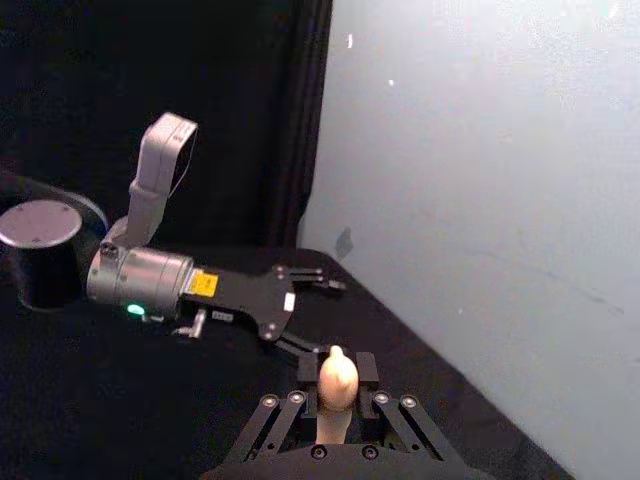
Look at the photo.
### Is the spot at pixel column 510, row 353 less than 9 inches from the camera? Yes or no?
no

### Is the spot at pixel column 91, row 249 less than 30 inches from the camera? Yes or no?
yes

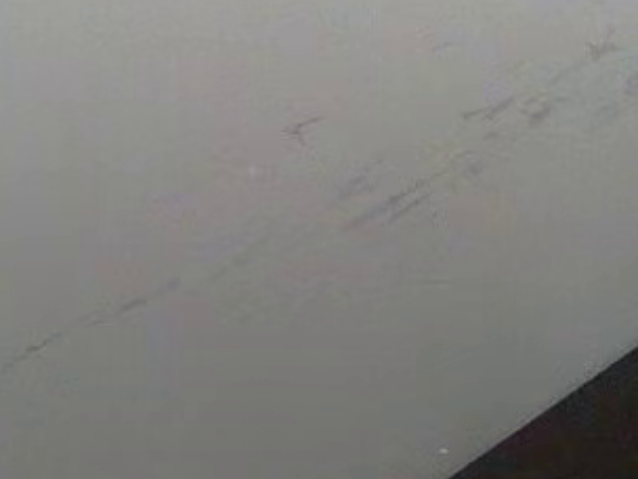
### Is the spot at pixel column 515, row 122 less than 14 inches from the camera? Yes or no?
no

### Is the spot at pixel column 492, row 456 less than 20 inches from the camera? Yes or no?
yes

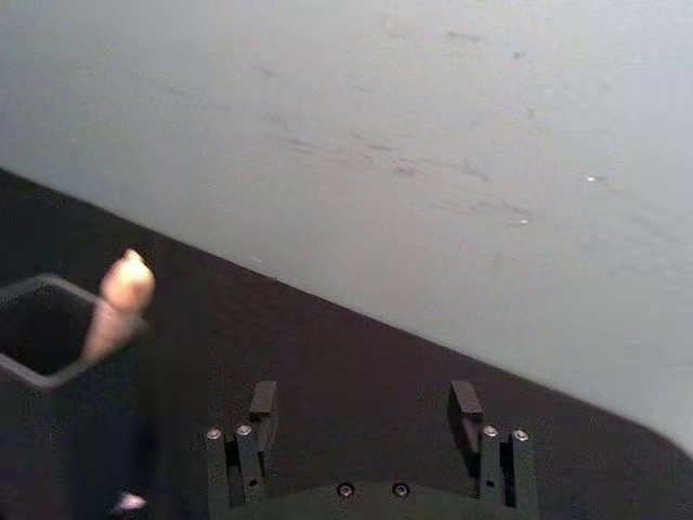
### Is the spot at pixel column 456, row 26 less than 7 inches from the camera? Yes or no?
no

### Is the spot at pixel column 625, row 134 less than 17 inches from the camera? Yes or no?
yes

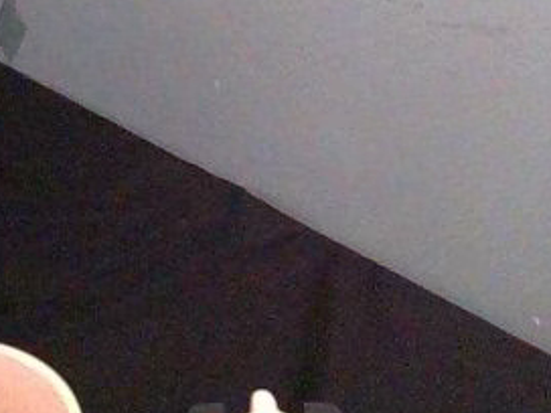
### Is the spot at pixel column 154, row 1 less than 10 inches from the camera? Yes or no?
no

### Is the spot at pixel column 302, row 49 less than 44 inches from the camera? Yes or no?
yes

